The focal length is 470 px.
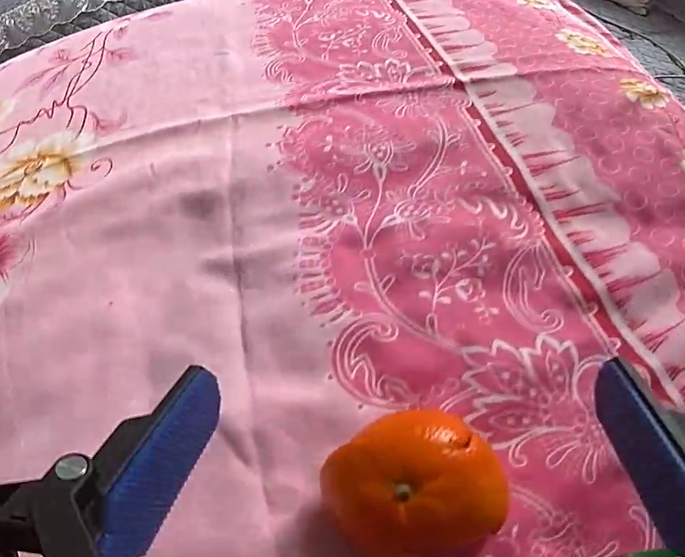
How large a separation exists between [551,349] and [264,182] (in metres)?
0.173

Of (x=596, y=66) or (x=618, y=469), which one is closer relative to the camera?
(x=618, y=469)

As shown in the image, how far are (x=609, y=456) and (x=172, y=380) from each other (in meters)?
0.186

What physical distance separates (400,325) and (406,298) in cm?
1.5

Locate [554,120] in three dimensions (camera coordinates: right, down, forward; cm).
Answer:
(13.9, -10.4, 27.7)

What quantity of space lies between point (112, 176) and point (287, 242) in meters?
0.129

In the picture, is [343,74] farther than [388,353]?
Yes

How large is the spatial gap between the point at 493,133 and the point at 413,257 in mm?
111

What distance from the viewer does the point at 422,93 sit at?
0.980 ft

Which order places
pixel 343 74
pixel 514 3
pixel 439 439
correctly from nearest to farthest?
pixel 439 439
pixel 343 74
pixel 514 3

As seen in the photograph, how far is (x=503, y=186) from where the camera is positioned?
25.0 centimetres

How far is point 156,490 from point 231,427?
0.098 m

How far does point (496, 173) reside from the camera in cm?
25.5

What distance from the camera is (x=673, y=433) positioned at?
0.244 feet

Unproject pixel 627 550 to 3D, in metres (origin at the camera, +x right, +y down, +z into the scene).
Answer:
(0.105, 0.110, 0.136)

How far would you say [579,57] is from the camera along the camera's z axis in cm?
31.7

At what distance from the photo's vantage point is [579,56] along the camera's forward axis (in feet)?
1.041

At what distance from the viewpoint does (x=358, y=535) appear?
0.138 metres

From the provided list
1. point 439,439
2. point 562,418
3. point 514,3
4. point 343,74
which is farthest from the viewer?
point 514,3

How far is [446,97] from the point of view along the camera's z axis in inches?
11.69

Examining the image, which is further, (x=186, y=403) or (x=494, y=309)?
(x=494, y=309)

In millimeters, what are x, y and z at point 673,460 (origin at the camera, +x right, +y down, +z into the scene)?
(61, 37, 69)

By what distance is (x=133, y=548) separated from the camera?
0.074 meters
